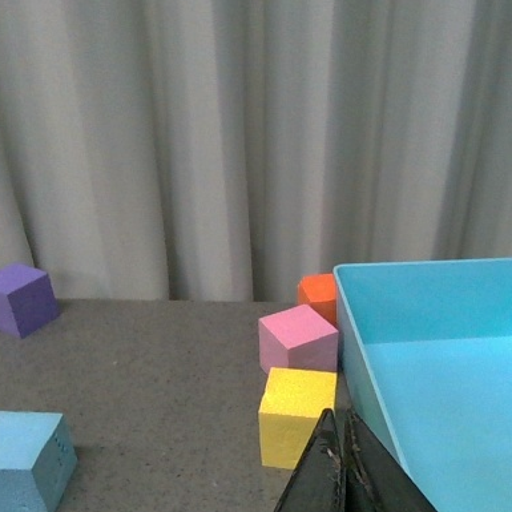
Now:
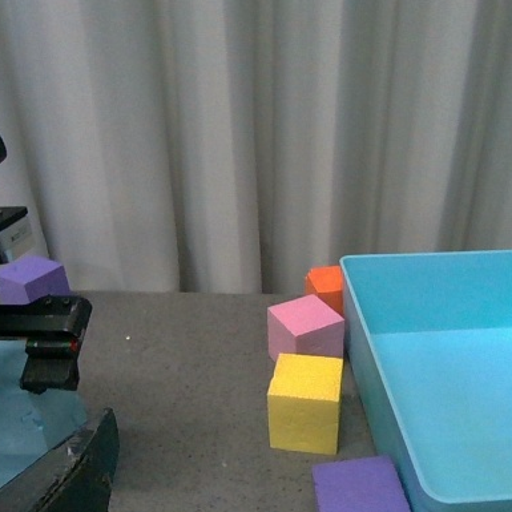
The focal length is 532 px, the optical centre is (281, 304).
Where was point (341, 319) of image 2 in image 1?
[334, 331]
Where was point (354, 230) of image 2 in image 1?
[347, 235]
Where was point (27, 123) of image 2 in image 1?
[9, 126]
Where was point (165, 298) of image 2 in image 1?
[154, 307]
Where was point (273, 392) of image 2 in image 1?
[264, 410]
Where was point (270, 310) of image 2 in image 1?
[262, 321]
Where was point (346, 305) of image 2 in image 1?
[339, 315]
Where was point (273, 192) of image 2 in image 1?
[264, 197]
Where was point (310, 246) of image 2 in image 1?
[302, 252]
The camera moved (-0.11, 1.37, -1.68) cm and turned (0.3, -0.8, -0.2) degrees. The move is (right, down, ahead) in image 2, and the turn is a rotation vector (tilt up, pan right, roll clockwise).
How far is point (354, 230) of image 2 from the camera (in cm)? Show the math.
Match in image 1: (347, 235)
Lens distortion: small
Without the rotation = (347, 235) rotated by (-0.3, 0.8, 0.2) degrees = (355, 238)
Disparity in y = 238 - 230 = 8 px, too small to triangulate
Depth by eye: about 71.9 cm
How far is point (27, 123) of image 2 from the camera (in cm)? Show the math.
Match in image 1: (9, 126)
Lens distortion: small
Without the rotation = (9, 126) rotated by (-0.3, 0.8, 0.2) degrees = (19, 129)
Disparity in x = 19 - 27 = -8 px, too small to triangulate
Depth by eye: about 63.7 cm
